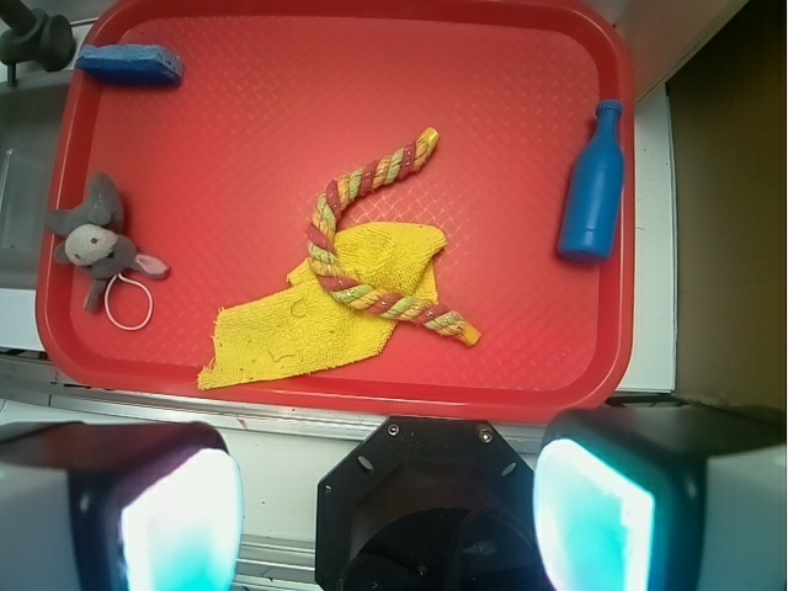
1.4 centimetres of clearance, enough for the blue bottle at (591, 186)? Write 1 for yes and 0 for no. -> 0
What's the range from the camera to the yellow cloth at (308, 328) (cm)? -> I'd estimate 27 centimetres.
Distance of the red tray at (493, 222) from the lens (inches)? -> It's roughly 11 inches from the lens.
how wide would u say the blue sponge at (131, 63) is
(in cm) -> Approximately 3 centimetres.
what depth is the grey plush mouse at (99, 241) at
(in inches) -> It's 10 inches away.
